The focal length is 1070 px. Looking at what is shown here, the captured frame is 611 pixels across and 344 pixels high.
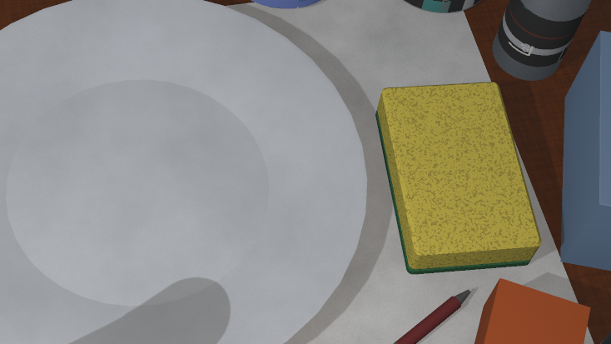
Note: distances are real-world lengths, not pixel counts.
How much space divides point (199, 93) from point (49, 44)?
0.10 m

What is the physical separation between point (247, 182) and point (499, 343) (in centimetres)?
17.2

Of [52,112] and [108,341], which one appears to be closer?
[108,341]

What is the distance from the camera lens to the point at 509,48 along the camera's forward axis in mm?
675

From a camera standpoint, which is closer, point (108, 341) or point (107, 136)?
point (108, 341)

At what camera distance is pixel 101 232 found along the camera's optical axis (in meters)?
0.60

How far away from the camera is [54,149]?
0.62 m

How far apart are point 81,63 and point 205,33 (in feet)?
0.26

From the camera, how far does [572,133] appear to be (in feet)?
2.13

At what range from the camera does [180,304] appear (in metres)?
0.58

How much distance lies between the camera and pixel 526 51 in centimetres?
66.7

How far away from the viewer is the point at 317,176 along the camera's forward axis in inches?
24.49

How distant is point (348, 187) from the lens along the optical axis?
2.013 feet

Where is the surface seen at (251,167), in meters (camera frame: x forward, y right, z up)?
(0.631, -0.032, 0.002)

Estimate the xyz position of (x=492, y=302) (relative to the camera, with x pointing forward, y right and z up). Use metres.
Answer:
(0.571, 0.099, -0.069)

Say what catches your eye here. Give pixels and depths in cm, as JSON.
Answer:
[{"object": "sponge", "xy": [455, 178], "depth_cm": 61.3}, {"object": "plate", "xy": [135, 189], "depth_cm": 61.6}, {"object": "bottle", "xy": [543, 14], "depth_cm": 63.6}]

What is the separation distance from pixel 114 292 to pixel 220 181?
9.1cm
